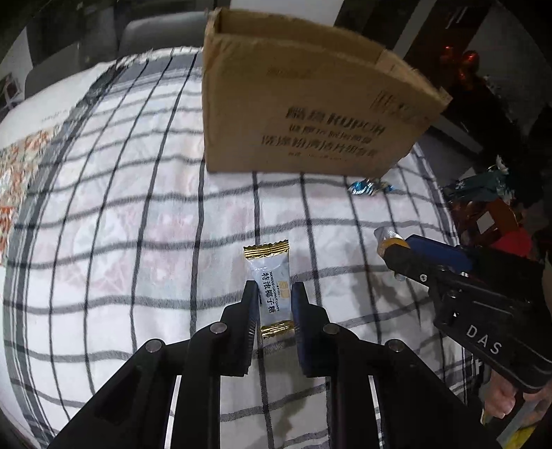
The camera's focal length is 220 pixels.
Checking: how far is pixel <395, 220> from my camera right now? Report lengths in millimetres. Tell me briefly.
Depth: 254 mm.
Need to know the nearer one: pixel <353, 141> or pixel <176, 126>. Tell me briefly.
Going with pixel <353, 141>.
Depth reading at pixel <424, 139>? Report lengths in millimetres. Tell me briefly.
Depth: 1942 mm.
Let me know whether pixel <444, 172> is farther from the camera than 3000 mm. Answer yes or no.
no
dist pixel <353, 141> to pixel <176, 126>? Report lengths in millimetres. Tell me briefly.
Approximately 225 mm.
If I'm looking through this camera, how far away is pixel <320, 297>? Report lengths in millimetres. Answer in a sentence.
The camera is 192 mm from pixel <320, 297>.
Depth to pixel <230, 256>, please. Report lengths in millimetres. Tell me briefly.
191 mm.
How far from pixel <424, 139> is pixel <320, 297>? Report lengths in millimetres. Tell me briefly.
About 2663 mm apart.
